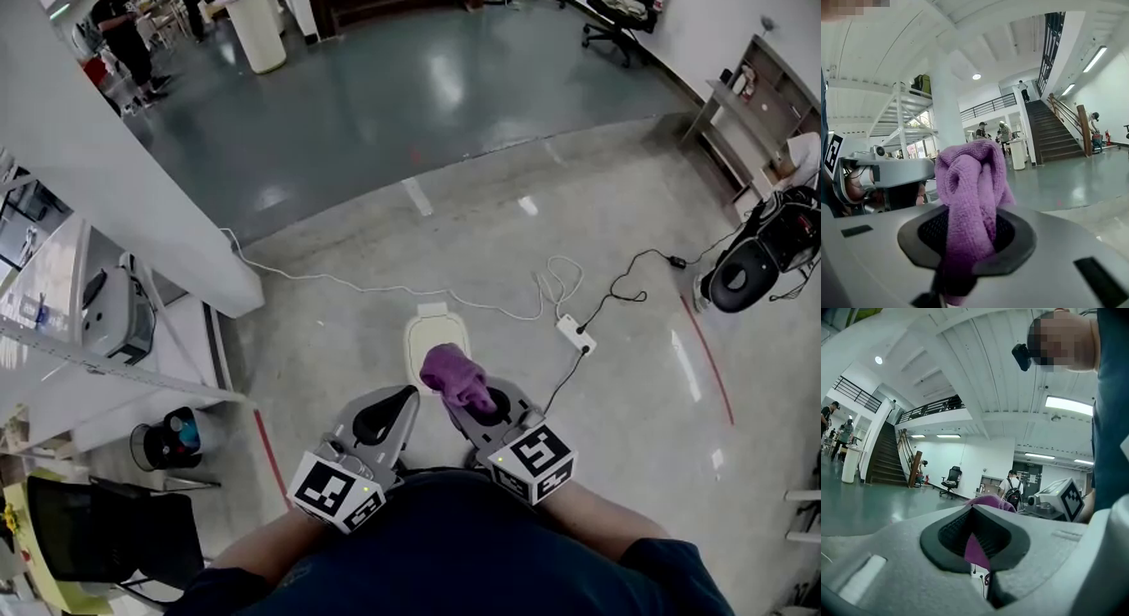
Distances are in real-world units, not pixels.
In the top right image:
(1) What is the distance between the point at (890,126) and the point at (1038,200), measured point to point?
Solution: around 2.66 m
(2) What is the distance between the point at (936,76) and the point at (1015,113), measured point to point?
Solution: around 6.14 m
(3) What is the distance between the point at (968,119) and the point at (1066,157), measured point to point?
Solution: around 6.62 m
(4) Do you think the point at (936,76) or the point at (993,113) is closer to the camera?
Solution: the point at (936,76)
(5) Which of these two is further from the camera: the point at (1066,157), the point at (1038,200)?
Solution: the point at (1066,157)
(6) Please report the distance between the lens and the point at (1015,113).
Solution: around 6.14 m
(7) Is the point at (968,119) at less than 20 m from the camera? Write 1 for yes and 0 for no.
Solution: 1
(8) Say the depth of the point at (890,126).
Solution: around 1.56 m
